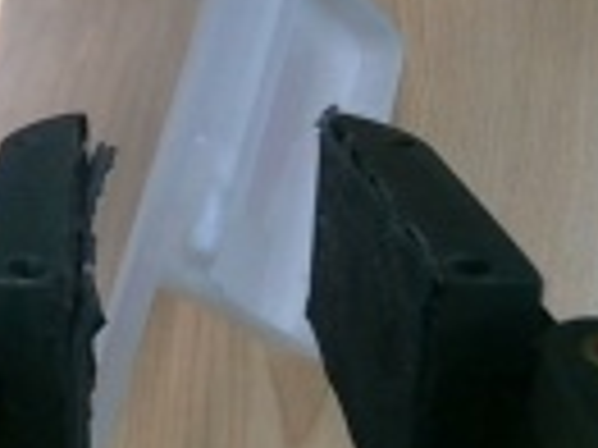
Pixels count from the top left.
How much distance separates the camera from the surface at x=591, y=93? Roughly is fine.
27 centimetres
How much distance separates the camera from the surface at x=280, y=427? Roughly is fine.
23 centimetres
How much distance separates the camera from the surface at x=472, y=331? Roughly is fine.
8 centimetres
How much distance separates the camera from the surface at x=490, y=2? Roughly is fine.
27 centimetres
